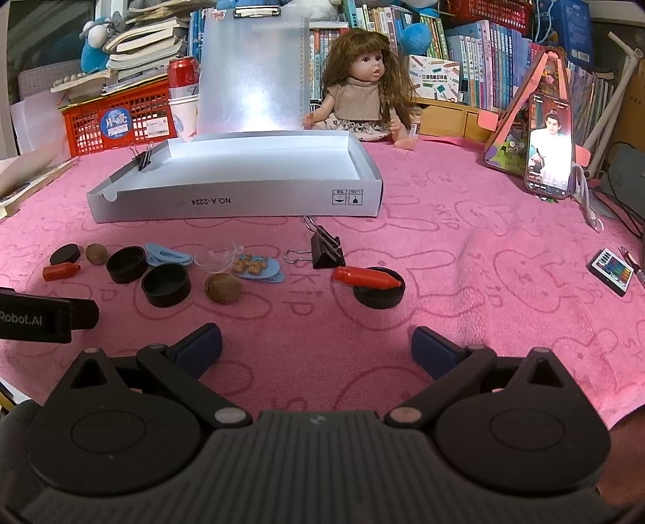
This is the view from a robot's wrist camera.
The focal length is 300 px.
The distance from the camera to the spot at pixel (506, 318) is 17 centimeters.
The range from the camera to the spot at pixel (395, 108) is 50 centimeters.
Measured point to point, the spot at pixel (531, 219) and the spot at pixel (168, 149) are 54 centimeters apart.
The direct distance between the spot at pixel (369, 56) and the spot at pixel (395, 108) works out to 11 centimeters.
The camera's distance to the spot at pixel (127, 236) comes out to 24 centimeters.
